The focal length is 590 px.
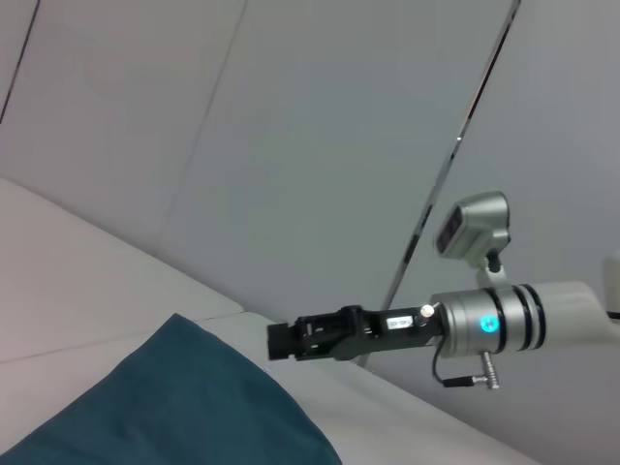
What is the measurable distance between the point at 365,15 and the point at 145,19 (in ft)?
1.215

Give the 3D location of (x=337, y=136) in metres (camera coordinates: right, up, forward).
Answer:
(0.048, 0.141, 0.834)

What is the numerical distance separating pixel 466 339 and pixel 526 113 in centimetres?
35.9

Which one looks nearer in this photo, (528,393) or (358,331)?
(358,331)

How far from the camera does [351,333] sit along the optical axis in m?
0.514

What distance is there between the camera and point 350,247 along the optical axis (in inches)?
32.64

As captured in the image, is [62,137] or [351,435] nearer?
[351,435]

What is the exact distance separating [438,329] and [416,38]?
43.9 cm

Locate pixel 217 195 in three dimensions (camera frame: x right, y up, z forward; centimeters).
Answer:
(-13.3, 6.4, 91.5)

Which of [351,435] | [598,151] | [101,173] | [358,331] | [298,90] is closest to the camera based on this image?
[358,331]

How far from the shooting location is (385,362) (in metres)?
0.814

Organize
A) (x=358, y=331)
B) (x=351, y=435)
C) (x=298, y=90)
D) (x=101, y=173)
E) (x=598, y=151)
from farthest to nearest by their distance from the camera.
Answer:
(x=101, y=173), (x=298, y=90), (x=598, y=151), (x=351, y=435), (x=358, y=331)

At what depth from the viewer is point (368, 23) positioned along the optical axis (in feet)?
2.672

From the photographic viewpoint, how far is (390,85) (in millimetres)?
802

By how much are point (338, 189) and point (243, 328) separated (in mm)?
235

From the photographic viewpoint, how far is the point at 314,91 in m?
0.847

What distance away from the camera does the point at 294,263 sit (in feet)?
2.833

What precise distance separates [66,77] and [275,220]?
46.4 centimetres

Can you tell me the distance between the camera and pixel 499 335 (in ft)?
1.656

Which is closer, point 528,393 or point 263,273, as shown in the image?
point 528,393

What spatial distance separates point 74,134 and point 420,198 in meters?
0.608

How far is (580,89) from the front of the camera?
0.713m

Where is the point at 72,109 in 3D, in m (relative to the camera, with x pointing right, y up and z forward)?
(-0.395, 0.216, 1.018)
